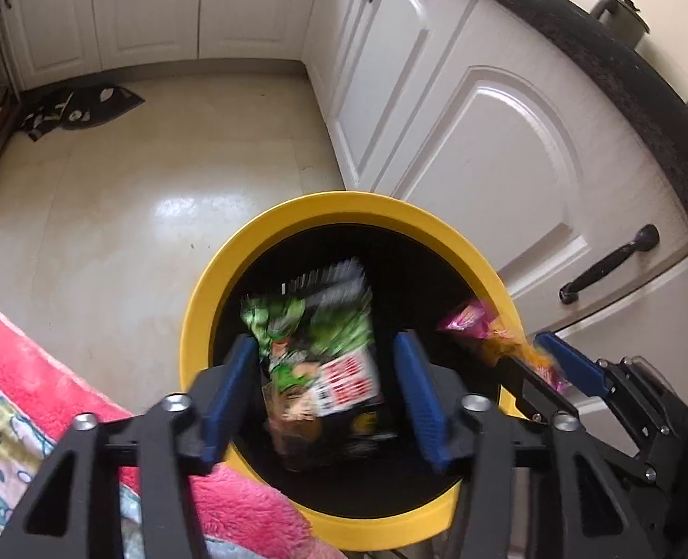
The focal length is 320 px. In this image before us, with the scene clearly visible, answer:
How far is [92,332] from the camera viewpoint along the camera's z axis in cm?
55.9

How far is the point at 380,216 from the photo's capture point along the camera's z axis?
0.27 metres

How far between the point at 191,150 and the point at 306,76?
0.63 metres

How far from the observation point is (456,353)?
29.6 cm

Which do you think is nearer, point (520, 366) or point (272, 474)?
point (520, 366)

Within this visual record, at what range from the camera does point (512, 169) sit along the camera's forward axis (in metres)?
0.32

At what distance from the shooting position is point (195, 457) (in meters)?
0.06

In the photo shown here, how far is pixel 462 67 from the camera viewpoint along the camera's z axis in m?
0.35

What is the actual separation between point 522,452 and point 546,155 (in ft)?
1.01

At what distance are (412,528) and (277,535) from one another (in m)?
0.10

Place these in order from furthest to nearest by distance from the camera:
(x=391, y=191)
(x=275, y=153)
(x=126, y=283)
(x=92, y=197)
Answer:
(x=275, y=153)
(x=92, y=197)
(x=126, y=283)
(x=391, y=191)

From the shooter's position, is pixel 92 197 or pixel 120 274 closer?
pixel 120 274

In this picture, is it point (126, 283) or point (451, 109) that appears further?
point (126, 283)

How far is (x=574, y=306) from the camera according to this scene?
258 millimetres

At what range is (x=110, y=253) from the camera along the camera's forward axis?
649 mm

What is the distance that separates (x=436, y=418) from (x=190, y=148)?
3.367 feet

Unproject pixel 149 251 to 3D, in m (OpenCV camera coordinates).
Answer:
(-0.478, -0.066, 0.689)

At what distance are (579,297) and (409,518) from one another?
9.64 inches

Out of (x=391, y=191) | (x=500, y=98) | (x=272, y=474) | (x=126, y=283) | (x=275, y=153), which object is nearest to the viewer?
(x=272, y=474)

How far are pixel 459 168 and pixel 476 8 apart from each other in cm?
23.7

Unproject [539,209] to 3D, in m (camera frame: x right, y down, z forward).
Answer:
(0.207, -0.071, 0.290)

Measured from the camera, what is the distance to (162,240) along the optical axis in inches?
28.07

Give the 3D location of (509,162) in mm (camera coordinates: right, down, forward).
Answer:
(192, -130, 318)
